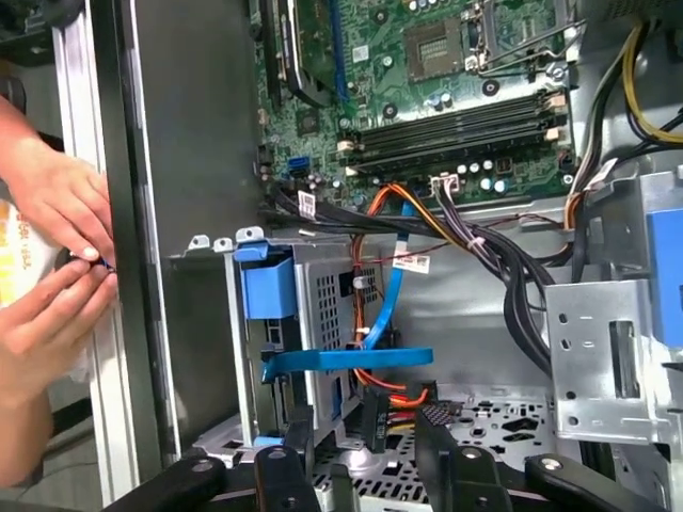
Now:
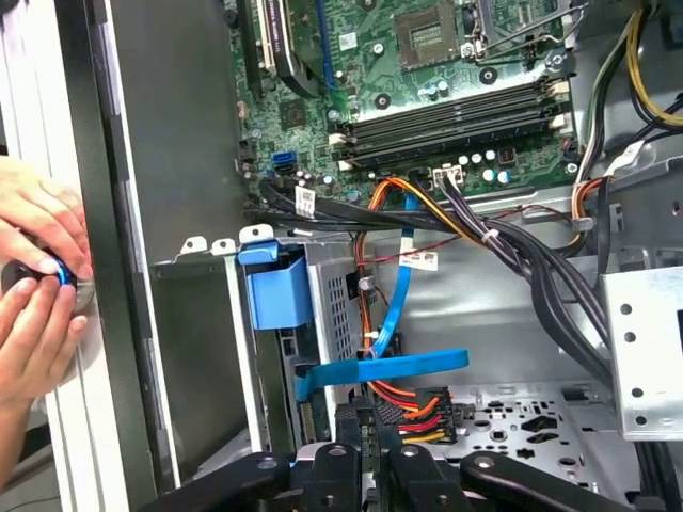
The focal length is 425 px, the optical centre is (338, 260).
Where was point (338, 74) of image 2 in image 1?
[350, 84]
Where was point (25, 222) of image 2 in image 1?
[69, 213]
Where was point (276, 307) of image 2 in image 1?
[264, 300]
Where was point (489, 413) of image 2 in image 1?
[476, 411]
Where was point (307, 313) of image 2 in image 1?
[292, 306]
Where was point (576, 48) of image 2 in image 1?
[580, 61]
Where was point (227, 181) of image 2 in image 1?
[246, 183]
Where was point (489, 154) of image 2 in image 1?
[486, 163]
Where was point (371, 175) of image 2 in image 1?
[376, 181]
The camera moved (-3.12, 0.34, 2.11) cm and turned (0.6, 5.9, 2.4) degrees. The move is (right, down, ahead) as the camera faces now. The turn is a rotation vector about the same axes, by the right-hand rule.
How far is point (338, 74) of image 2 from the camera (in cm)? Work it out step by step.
In image 1: (350, 84)
Lens distortion: small
Without the rotation = (350, 84) rotated by (-0.6, -5.9, -2.4) degrees = (299, 89)
Shift in x = 299 - 338 = -39 px
Pixels from centre = 299 - 338 = -39 px
Depth = (focal length * move right - pixels from centre * move ahead) / shift = (425 * (-3.12) - (-39) * 2.11) / (-39) = (-1326 - (-82.29)) / (-39) = -1243.71 / (-39) = 31.9 cm
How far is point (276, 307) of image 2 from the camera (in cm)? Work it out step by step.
In image 1: (264, 300)
Lens distortion: small
Without the rotation = (264, 300) rotated by (-0.6, -5.9, -2.4) degrees = (220, 310)
Shift in x = 220 - 276 = -56 px
Pixels from centre = 220 - 338 = -118 px
Depth = (focal length * move right - pixels from centre * move ahead) / shift = (425 * (-3.12) - (-118) * 2.11) / (-56) = (-1326 - (-248.98)) / (-56) = -1077.02 / (-56) = 19.2 cm
